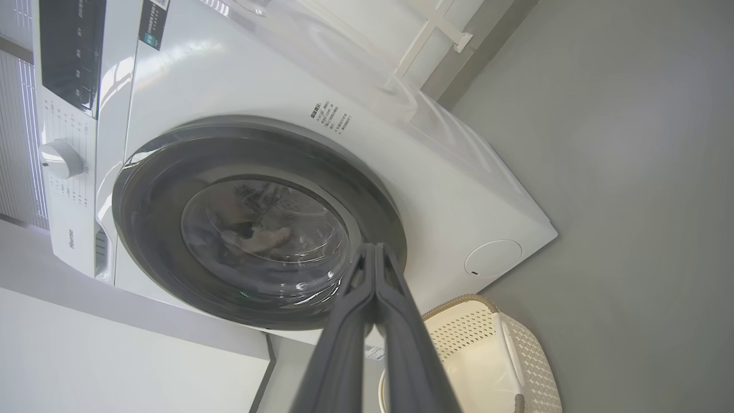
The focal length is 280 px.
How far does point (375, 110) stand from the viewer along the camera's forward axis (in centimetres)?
35.5

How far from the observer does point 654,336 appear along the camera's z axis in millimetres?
319

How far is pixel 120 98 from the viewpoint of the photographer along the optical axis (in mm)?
346

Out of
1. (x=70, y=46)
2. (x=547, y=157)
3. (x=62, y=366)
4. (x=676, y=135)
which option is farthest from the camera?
(x=62, y=366)

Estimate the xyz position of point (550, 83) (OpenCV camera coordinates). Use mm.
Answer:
(461, -300, 680)

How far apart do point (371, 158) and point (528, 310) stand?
15.04 inches

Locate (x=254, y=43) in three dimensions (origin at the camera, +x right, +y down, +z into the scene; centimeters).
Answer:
(-11.8, -17.5, 30.2)

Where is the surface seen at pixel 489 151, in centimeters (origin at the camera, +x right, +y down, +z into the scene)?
(30.7, -13.1, 68.2)

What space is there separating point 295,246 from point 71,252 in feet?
1.39

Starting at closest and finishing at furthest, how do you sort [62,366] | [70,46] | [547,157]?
[70,46] → [547,157] → [62,366]

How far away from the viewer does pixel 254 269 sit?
1.852 feet

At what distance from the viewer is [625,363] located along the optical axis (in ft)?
1.09

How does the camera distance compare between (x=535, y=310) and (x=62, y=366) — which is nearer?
(x=535, y=310)

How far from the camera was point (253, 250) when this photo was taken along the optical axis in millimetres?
539

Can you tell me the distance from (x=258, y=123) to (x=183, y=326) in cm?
153.9

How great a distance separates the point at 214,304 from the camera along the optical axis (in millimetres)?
551

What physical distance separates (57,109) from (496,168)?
2.313 ft

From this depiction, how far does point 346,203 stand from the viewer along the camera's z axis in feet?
1.28

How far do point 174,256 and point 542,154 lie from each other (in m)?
0.76

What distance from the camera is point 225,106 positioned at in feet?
1.12

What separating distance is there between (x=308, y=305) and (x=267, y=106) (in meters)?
0.41

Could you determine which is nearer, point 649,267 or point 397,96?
point 649,267

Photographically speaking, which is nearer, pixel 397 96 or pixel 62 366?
pixel 397 96
